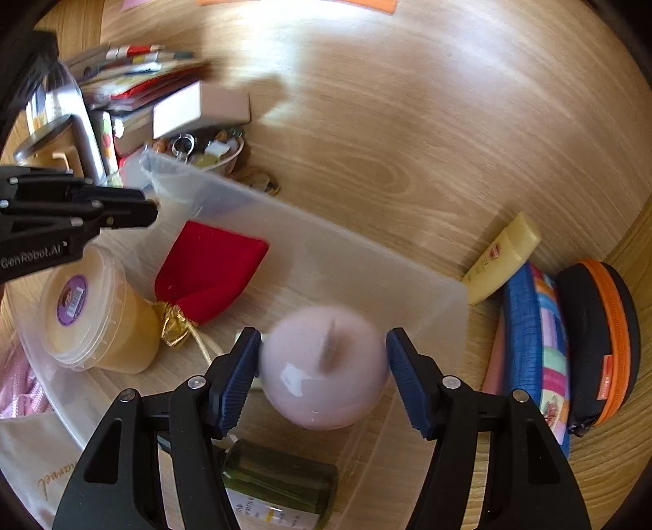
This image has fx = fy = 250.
> Of the surface at (275, 142) and the surface at (301, 375), which lies nearer to the camera?
The surface at (301, 375).
> What's farther from the viewpoint: the surface at (359, 478) or the surface at (335, 365)?
The surface at (359, 478).
> What's the camera-distance offset of the surface at (322, 120) beyond the surface at (215, 401)?
Approx. 137 millimetres.
> does the surface at (234, 133) sit further than 300 millimetres away from the lens
Write 1 for yes and 0 for no.
0
> Checking: how far is the surface at (322, 120) from the surface at (359, 478)?
Approx. 283 millimetres.
